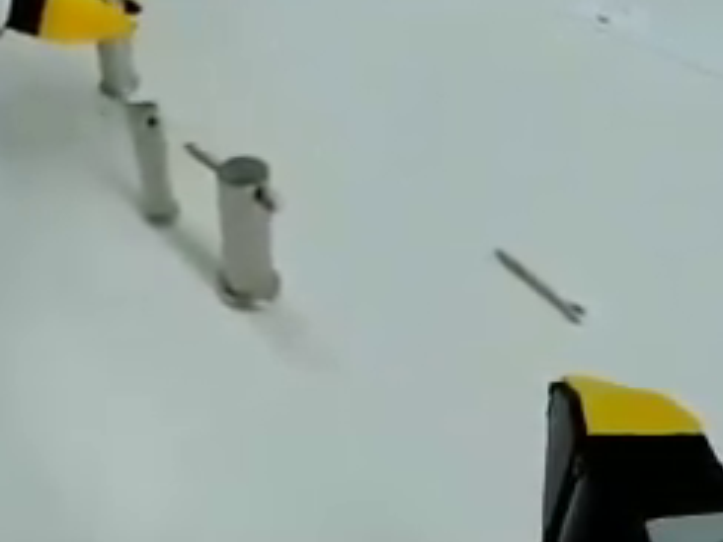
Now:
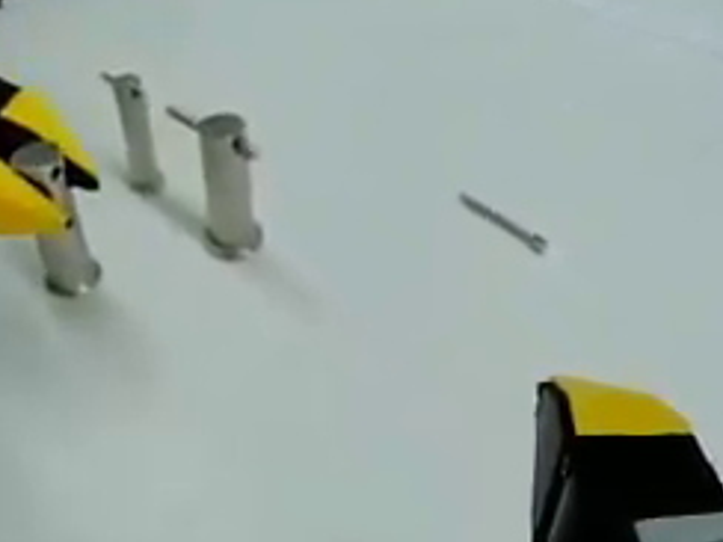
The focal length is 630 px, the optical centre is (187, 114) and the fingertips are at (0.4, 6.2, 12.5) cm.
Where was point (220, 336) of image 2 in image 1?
[229, 394]
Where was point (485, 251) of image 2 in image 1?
[516, 314]
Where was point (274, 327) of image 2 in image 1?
[288, 382]
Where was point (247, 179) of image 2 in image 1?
[267, 229]
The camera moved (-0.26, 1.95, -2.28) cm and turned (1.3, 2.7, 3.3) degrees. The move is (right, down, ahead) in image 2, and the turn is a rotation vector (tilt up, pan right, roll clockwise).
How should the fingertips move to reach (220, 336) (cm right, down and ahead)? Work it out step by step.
In image 1: (229, 394)
Lens distortion: too large to triangulate
Depth by eye ≈ 24.0 cm
Right of the camera ≈ 1.3 cm
Down from the camera ≈ 8.8 cm
From the fingertips = (right, down, depth) − fingertips = (1.3, 8.8, 24.0) − (0.4, 6.2, 12.5) = (0.9, 2.6, 11.5) cm
Between the fingers? no
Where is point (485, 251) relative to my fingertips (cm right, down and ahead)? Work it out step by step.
In image 1: (516, 314)
Lens distortion: too large to triangulate
Depth by eye ≈ 25.5 cm
Right of the camera ≈ 13.3 cm
Down from the camera ≈ 6.1 cm
From the fingertips = (right, down, depth) − fingertips = (13.3, 6.1, 25.5) − (0.4, 6.2, 12.5) = (12.9, -0.1, 13.0) cm
Between the fingers? no
